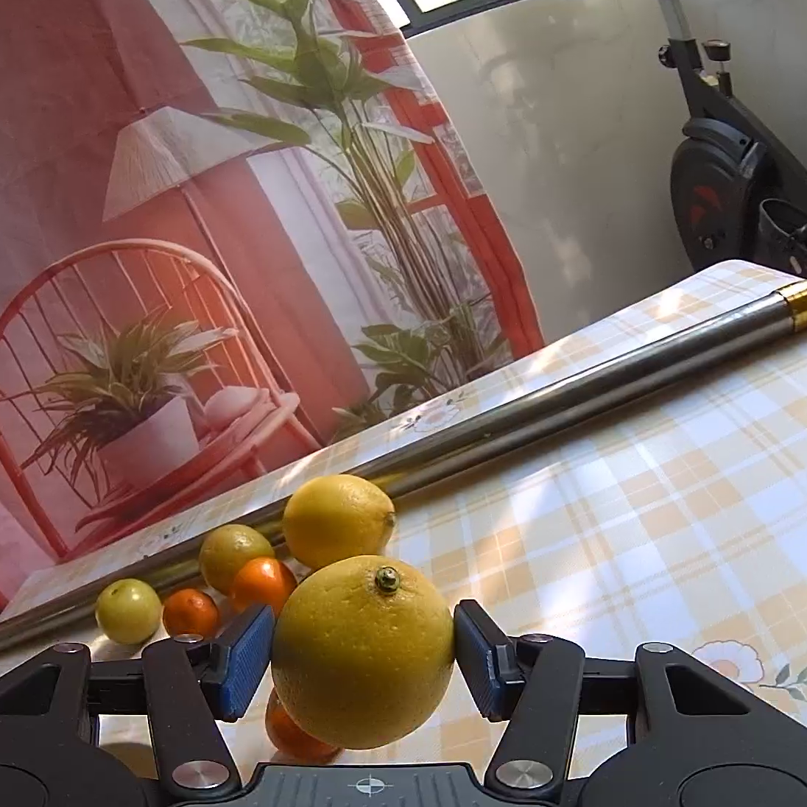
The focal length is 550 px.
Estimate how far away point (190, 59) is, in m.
0.59
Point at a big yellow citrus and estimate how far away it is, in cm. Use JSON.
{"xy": [364, 652], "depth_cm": 11.7}
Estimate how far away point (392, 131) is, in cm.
76.7
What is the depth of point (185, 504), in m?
0.76
